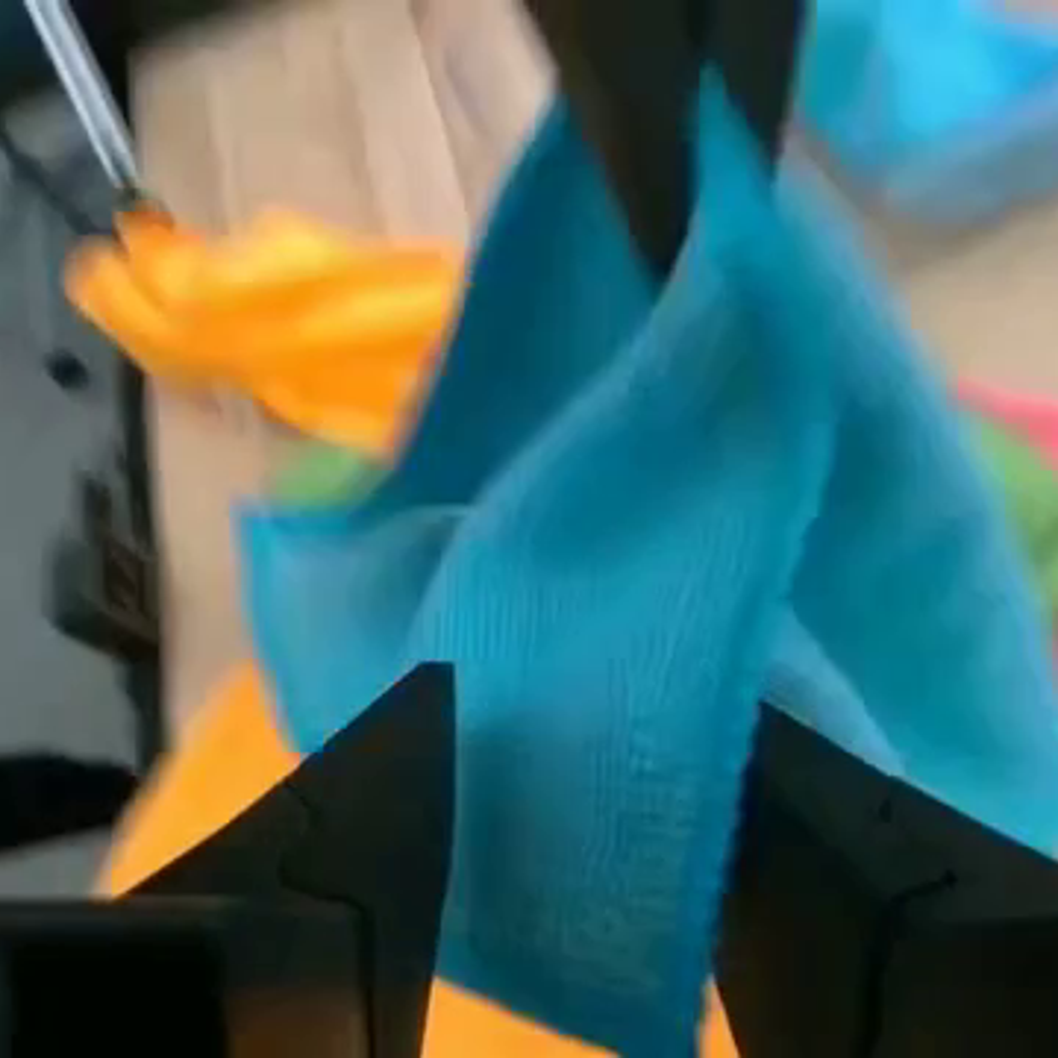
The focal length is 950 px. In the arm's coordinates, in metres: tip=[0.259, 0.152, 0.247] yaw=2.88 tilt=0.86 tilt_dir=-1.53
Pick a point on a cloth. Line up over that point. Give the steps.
Cloth: at (653, 589)
Spot straight below the gripper: (571, 697)
Error right in the picture ≈ 0.013 m
Error up in the picture ≈ 0.005 m
Picture right, in the arm's axes = (cos(yaw), sin(yaw)) = (cos(2.88), sin(2.88)) = (-0.966, 0.259)
Picture up, in the arm's axes = (-sin(yaw), cos(yaw)) = (-0.259, -0.966)
Move = error right × picture right + error up × picture up = 0.013 × (-0.966, 0.259) + 0.005 × (-0.259, -0.966) = (-0.014, -0.001) m
New position = tip + move = (0.259, 0.152) + (-0.014, -0.001) = (0.245, 0.151) m
Length of the move = √((-0.014)² + (-0.001)²) = 0.014 m
Already lined up (within 0.02 m)? 0.014 < 0.02, so yes
